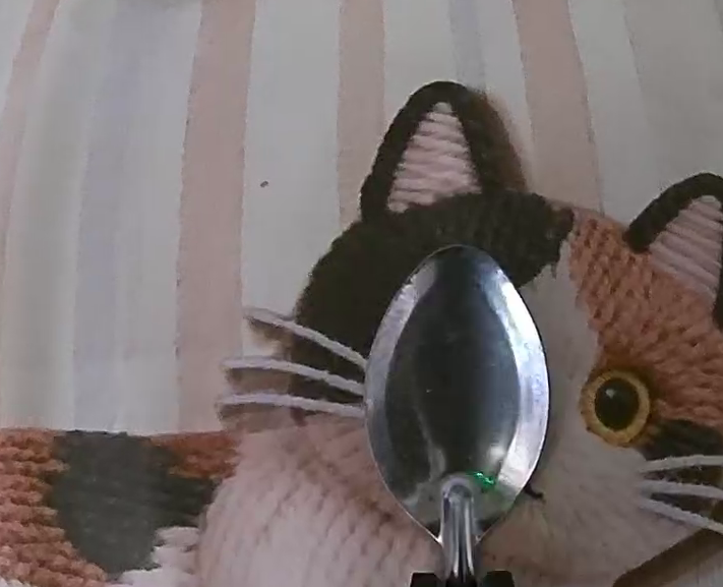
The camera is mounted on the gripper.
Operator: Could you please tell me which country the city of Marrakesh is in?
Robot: Marrakesh is in Morocco.
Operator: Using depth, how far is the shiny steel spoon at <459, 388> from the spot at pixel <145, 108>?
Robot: Around 0.111 m, point to point.
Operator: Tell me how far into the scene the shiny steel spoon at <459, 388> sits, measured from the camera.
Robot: It's 0.124 m away.
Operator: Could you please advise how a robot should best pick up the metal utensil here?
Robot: Grip it firmly by the handle.
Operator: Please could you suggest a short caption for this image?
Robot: Spoon in front of a calico cat design
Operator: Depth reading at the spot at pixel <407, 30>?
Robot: Approximately 0.154 m.
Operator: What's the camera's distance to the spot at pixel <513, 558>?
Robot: Somewhere near 0.120 m.
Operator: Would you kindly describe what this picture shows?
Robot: A shiny metal spoon is held in front of a striped surface decorated with a knitted-looking calico cat with a yellow eye and white whiskers.
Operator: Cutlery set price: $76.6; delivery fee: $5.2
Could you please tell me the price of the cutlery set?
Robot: $76.6
